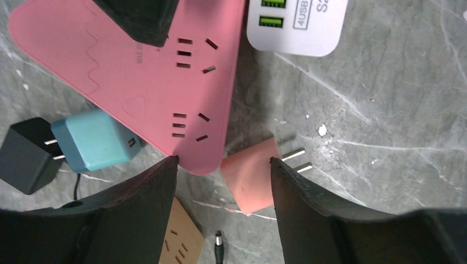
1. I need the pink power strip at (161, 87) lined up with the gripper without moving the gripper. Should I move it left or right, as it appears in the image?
right
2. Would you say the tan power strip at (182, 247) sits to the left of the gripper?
Yes.
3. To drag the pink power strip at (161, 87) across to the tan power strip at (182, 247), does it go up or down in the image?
down
